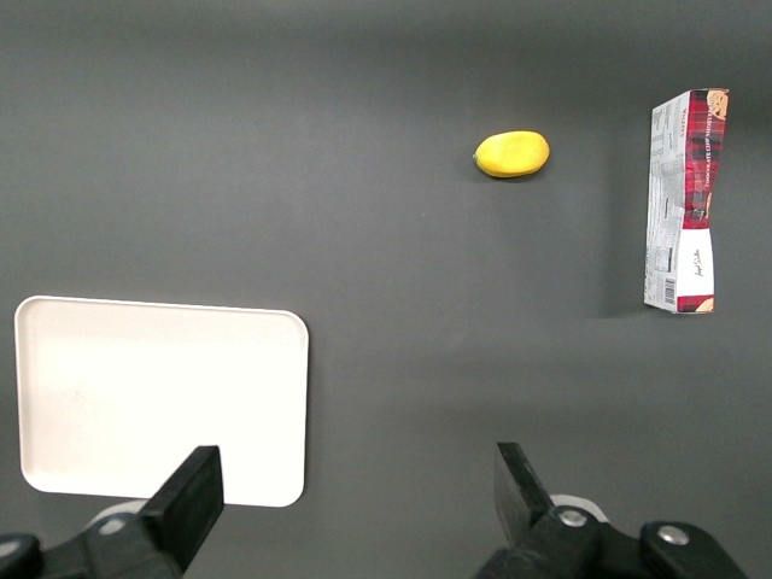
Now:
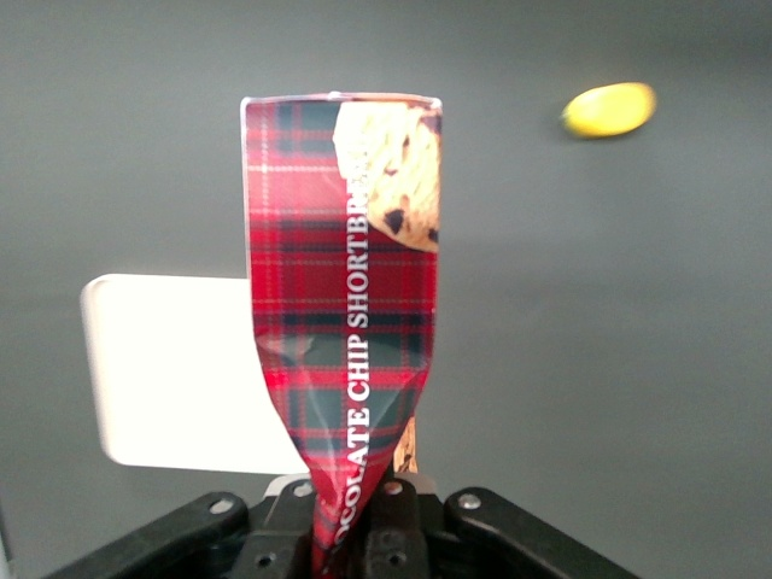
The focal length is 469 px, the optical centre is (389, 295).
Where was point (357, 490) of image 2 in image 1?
moved
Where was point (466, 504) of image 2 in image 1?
on the gripper
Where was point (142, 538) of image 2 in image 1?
on the gripper
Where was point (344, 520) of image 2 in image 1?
moved
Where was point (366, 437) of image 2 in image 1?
moved
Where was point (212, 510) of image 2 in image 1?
on the gripper
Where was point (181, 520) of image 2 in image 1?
on the gripper
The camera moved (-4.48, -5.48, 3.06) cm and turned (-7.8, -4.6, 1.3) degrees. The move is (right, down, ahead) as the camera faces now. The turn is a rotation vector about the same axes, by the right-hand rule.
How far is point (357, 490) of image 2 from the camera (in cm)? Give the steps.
In image 1: it moved, so can't triangulate
Depth ≈ 10.3 cm
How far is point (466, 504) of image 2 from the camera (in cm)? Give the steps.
In image 1: it moves with the camera, so can't triangulate
Depth ≈ 10.6 cm
